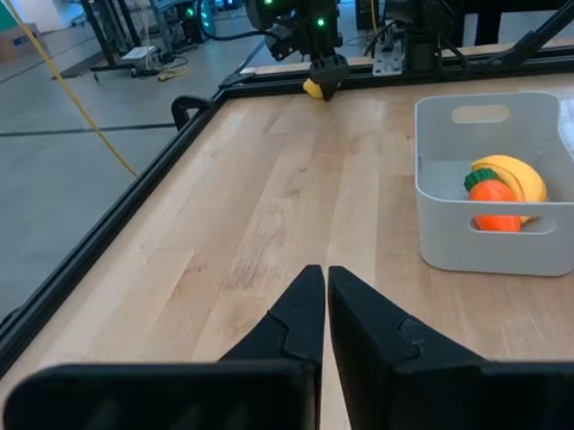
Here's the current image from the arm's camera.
**Question:** Which sits closer to the camera, the spot at pixel column 7, row 299 or the orange carrot at column 490, row 191, in this frame?
**Answer:** orange carrot at column 490, row 191

**Question:** the spot at pixel column 183, row 151 or the yellow banana at column 511, row 178 nearer to camera
**Answer:** yellow banana at column 511, row 178

**Question:** Which is at a greater distance from the camera, the spot at pixel column 147, row 143 or the spot at pixel column 71, row 215?
**Answer:** spot at pixel column 147, row 143

**Question:** Is the spot at pixel column 199, row 26 farther from the camera than the spot at pixel column 80, row 200?
**Answer:** Yes

**Question:** Can you tell how far the spot at pixel column 489, row 72 is from the camera? Measure in m. Round it. Number only.
**Answer:** 0.6

**Question:** What's the as-the-crow-flies distance from the yellow banana at column 511, row 178 to the spot at pixel column 489, row 72? Measure in m. Round it. Number only.
**Answer:** 0.4

